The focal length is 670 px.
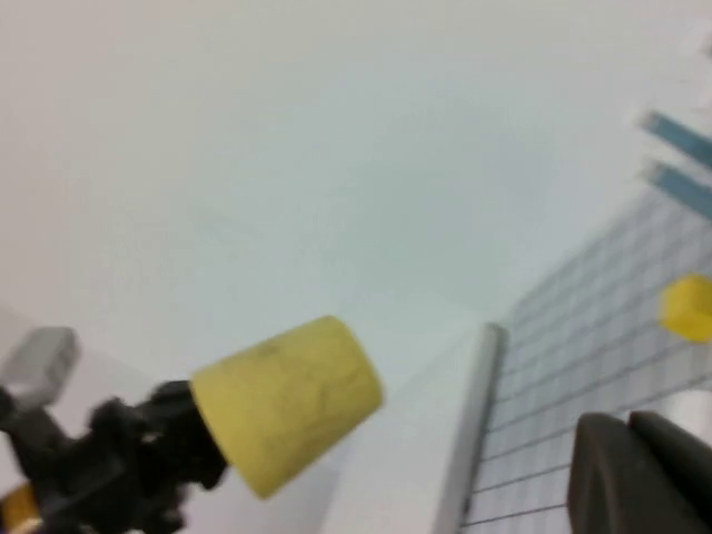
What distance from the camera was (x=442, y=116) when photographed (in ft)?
2.206

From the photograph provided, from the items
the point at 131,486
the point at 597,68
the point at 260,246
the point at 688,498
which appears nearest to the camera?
the point at 688,498

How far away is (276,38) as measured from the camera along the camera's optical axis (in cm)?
66.9

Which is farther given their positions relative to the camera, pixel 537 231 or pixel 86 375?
pixel 86 375

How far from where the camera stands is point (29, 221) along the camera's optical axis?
1.088 meters

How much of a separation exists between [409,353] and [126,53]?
0.553m

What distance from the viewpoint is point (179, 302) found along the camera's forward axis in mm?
1112

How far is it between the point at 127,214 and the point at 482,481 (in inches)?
24.51

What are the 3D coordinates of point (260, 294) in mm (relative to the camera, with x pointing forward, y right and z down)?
(1015, -131, 28)

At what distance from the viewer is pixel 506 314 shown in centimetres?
84.5

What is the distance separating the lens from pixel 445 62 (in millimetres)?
628

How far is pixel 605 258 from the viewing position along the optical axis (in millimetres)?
659

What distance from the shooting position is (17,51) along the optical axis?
0.807 m

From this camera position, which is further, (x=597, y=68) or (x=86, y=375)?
(x=86, y=375)

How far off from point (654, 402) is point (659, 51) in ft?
0.941

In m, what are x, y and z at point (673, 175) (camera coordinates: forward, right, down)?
(0.390, 0.187, -0.058)

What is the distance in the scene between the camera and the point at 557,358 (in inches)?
25.81

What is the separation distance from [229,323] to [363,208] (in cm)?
40.1

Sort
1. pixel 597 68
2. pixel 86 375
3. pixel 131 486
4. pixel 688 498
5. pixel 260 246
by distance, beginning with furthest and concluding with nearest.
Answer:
pixel 86 375
pixel 260 246
pixel 597 68
pixel 131 486
pixel 688 498

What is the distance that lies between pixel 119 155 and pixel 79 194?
0.461 feet

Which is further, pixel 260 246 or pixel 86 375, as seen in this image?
pixel 86 375

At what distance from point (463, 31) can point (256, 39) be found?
0.690 feet

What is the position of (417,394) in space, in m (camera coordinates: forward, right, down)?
(0.982, 0.103, 0.174)
